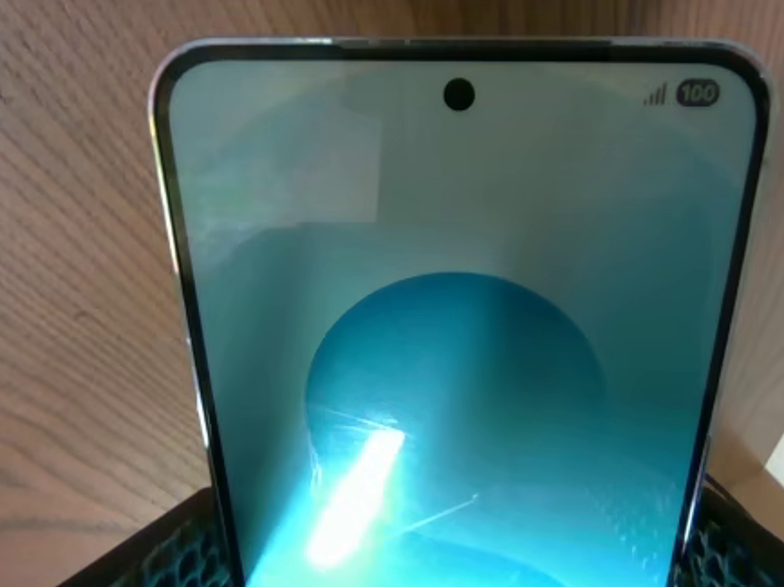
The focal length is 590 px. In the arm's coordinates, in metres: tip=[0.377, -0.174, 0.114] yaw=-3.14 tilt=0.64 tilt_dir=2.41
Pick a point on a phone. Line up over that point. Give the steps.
Phone: pixel (459, 204)
Where the gripper would land: (439, 524)
Offset right in the image ≈ 0.011 m
Offset up in the image ≈ 0.052 m
Image right, in the arm's axes = (cos(yaw), sin(yaw)) = (cos(-3.14), sin(-3.14)) = (-1.000, -0.002)
Image up, in the arm's axes = (-sin(yaw), cos(yaw)) = (0.002, -1.000)
Move = offset right × image right + offset up × image up = 0.011 × (-1.000, -0.002) + 0.052 × (0.002, -1.000) = (-0.011, -0.052) m
Target = tip + move = (0.377, -0.174) + (-0.011, -0.052) = (0.366, -0.226) m
Distance to move = √((-0.011)² + (-0.052)²) = 0.053 m
Lined up to begin with (within 0.02 m)? 0.053 ≥ 0.02, so no
